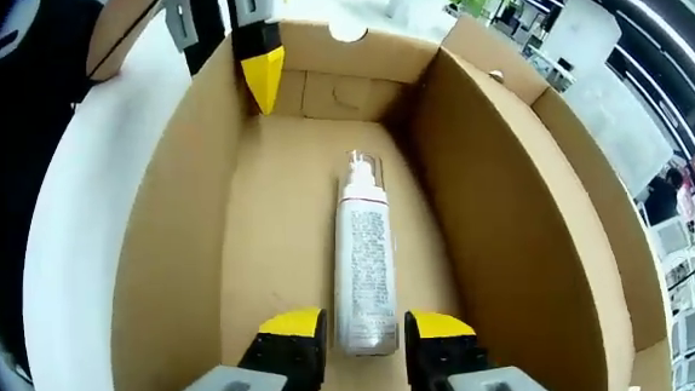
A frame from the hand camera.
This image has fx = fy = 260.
In reality, the bottle located at (365,274) is 3.0 cm wide.
